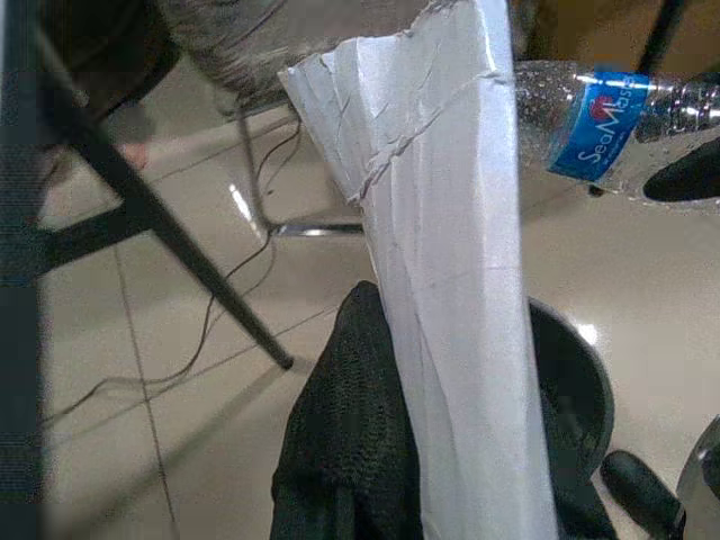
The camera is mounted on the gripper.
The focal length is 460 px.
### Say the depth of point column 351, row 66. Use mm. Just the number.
100

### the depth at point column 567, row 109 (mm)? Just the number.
183

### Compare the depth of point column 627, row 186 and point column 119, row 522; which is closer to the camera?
point column 627, row 186

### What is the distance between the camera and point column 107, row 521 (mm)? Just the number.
768

